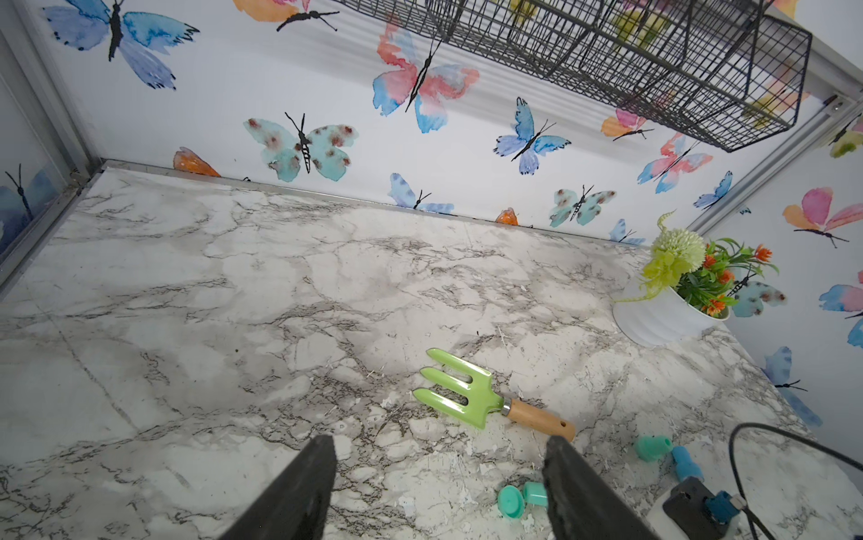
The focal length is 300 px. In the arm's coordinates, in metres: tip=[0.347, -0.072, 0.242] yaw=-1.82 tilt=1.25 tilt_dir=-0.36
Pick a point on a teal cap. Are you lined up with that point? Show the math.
Teal cap: at (510, 503)
Spot straight below the gripper: (347, 534)
Gap right in the image ≈ 0.155 m
Gap up in the image ≈ 0.028 m
Image right, in the arm's axes = (cos(yaw), sin(yaw)) = (cos(-1.82), sin(-1.82)) = (-0.247, -0.969)
Image up, in the arm's axes = (-sin(yaw), cos(yaw)) = (0.969, -0.247)
Move = gap right × image right + gap up × image up = 0.155 × (-0.247, -0.969) + 0.028 × (0.969, -0.247) = (-0.011, -0.157) m
New position = tip + move = (0.347, -0.072) + (-0.011, -0.157) = (0.336, -0.229) m
Distance to move = √((-0.011)² + (-0.157)²) = 0.157 m
Lined up (within 0.02 m)? 0.157 ≥ 0.02, so no
